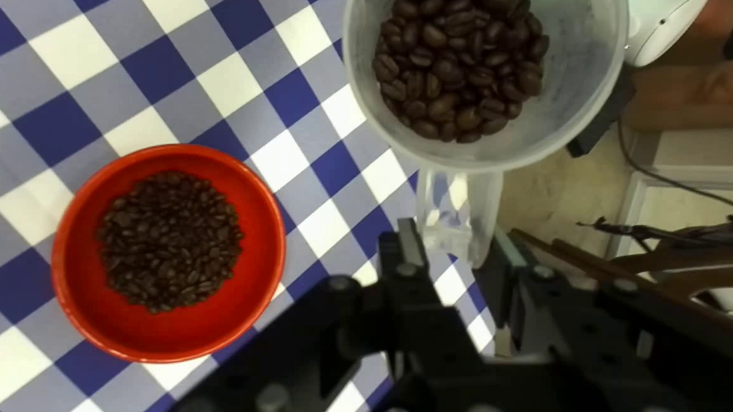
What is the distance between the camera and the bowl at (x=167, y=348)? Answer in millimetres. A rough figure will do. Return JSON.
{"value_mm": 347}
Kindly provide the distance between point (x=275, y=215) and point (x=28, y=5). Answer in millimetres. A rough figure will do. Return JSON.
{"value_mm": 233}
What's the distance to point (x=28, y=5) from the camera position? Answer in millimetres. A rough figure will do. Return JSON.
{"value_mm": 328}
